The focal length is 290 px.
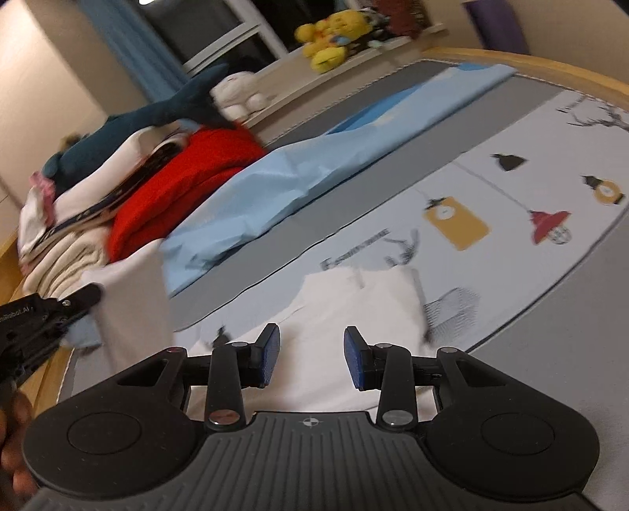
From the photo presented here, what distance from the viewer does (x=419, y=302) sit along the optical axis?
35.0 centimetres

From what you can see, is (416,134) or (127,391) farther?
(416,134)

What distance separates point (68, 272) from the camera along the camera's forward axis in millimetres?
790

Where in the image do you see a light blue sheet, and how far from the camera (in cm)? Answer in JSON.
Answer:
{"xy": [315, 157], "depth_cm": 64.7}

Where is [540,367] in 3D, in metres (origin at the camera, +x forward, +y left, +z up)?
(0.212, -0.225, -0.103)

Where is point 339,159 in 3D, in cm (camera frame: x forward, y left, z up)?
(63.3, -6.0, 23.3)

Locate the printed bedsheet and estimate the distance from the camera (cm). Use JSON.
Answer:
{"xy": [511, 188], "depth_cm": 36.8}

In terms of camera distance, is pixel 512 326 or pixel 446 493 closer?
pixel 446 493

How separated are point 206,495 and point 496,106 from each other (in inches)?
30.44

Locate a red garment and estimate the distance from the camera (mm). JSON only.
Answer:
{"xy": [185, 188], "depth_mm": 687}

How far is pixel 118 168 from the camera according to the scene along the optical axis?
2.324 ft

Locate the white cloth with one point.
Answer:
(133, 299)

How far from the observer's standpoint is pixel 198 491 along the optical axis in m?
0.035

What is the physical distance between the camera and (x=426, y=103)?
0.660m

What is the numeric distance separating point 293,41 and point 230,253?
1714 millimetres

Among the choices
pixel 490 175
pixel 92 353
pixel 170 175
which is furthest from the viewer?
pixel 92 353

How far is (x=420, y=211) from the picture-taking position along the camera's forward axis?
0.449 m

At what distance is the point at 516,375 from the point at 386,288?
206mm

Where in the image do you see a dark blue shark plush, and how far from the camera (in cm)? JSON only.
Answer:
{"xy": [157, 114], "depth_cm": 75.1}

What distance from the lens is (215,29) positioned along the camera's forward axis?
4.687 ft

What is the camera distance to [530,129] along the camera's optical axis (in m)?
0.414

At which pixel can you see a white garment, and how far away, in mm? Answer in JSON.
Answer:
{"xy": [354, 306], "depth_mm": 402}

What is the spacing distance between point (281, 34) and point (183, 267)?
1741 mm
